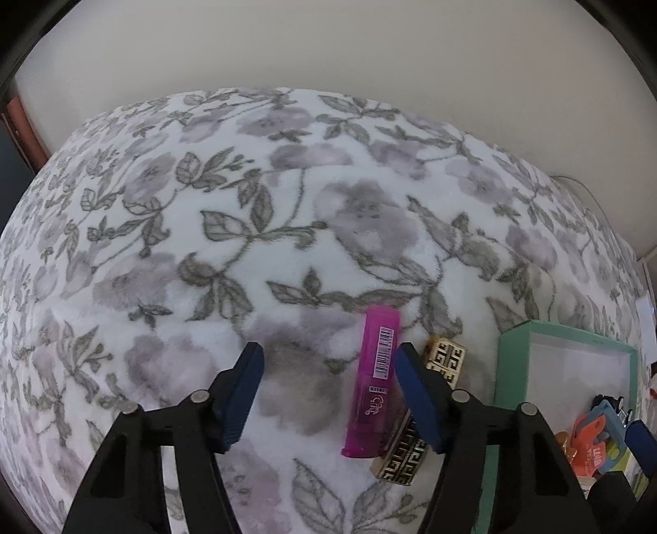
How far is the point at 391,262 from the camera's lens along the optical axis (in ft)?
0.509

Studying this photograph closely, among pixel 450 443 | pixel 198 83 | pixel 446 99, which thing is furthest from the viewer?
pixel 198 83

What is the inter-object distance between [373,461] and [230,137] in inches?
11.17

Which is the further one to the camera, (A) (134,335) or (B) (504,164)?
(B) (504,164)

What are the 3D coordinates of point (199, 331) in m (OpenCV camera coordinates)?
(-0.074, 0.028, 0.131)

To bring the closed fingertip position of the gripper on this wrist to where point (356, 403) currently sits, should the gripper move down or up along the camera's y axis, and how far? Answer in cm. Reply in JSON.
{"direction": "down", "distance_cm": 2.5}

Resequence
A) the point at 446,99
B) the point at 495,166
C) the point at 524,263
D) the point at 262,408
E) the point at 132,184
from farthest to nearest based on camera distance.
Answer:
the point at 446,99 > the point at 495,166 > the point at 132,184 > the point at 524,263 > the point at 262,408

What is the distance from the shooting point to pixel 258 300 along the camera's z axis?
0.141 m

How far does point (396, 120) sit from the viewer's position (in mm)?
229

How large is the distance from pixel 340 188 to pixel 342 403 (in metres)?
0.144

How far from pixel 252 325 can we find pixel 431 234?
0.132 meters

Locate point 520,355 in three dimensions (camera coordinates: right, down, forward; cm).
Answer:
(11.0, 4.1, 10.9)

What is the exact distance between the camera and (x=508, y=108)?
20.3cm

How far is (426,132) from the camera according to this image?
0.222 m

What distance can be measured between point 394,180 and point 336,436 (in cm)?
18.2

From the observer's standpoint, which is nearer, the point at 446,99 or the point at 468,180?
the point at 468,180

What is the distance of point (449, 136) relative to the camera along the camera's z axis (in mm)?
224

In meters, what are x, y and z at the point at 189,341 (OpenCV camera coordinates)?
(-0.080, 0.034, 0.128)

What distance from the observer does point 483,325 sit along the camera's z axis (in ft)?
0.463

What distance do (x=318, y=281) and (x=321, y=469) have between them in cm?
10.7

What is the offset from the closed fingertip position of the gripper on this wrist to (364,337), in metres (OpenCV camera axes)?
(0.020, -0.006, 0.000)

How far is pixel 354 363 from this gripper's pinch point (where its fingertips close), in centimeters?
1.7

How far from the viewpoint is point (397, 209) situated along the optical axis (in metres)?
0.172

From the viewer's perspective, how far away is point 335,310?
14.1 centimetres

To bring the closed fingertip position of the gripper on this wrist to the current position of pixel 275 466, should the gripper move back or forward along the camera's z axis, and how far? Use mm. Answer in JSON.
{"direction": "back", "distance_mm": 26}

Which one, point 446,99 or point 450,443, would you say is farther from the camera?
point 446,99
